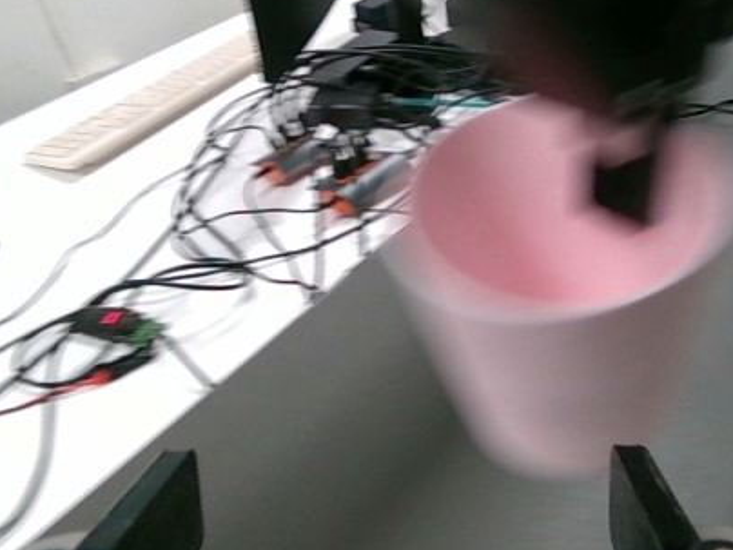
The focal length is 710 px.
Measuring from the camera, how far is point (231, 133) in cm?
94.8

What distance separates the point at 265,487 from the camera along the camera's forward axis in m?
0.52

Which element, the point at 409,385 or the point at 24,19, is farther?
the point at 24,19

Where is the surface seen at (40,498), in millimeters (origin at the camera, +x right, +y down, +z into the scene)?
(-236, 162, 556)

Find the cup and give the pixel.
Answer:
(565, 302)

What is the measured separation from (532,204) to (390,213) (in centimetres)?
44.3

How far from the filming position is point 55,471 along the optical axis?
22.57 inches

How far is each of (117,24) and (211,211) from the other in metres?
1.70

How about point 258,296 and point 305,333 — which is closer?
point 305,333

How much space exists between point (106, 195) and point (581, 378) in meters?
0.75

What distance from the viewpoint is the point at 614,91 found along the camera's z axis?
210 mm

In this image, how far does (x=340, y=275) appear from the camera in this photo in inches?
27.00

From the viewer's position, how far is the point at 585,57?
20.1 cm

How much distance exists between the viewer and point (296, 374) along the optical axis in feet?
1.95

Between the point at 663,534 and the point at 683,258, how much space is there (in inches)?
6.84

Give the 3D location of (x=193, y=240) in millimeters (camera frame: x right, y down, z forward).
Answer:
(-182, -38, 774)

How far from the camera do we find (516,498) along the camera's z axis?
1.544 ft

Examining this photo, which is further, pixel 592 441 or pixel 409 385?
pixel 409 385
